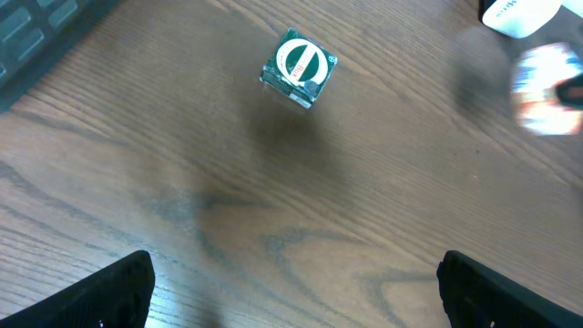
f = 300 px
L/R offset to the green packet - Right 0.5 centimetres.
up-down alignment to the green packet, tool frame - Up 2.8 centimetres.
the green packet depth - 30.5 centimetres.
